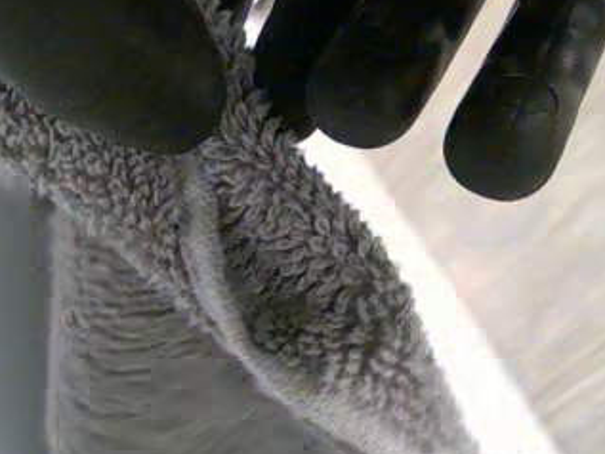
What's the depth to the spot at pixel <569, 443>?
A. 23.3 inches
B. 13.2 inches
A
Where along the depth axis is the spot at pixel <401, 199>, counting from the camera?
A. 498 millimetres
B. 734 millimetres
B
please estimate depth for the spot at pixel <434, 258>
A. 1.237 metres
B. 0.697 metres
B
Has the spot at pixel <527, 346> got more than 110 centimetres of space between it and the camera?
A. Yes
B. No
B
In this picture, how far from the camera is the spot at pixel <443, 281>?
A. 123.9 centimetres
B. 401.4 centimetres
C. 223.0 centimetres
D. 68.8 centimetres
D
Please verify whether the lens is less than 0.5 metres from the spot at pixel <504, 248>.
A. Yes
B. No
B
